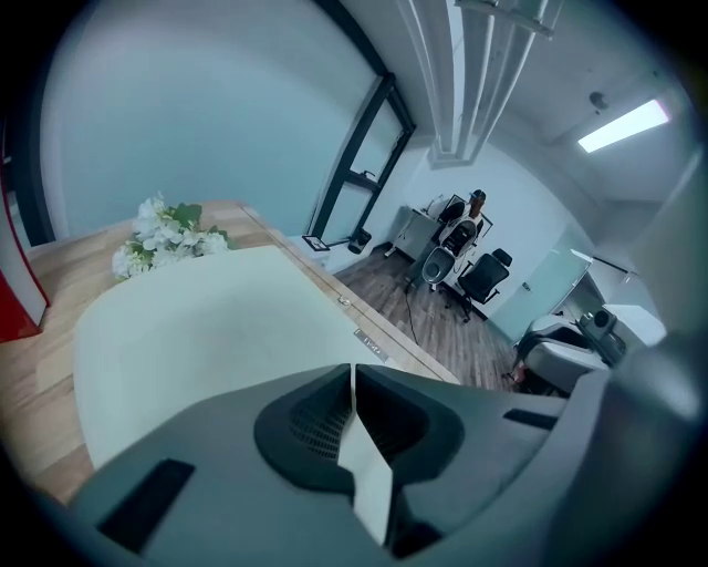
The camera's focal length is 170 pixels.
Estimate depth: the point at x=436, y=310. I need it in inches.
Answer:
80.6 inches
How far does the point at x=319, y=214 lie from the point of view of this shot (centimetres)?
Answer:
135.3 centimetres
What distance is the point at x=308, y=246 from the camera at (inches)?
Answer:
46.1 inches
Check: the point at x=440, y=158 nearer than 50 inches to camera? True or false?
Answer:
False
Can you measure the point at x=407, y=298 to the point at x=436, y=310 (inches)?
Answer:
18.9 inches
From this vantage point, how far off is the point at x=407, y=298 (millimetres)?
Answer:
1952 millimetres
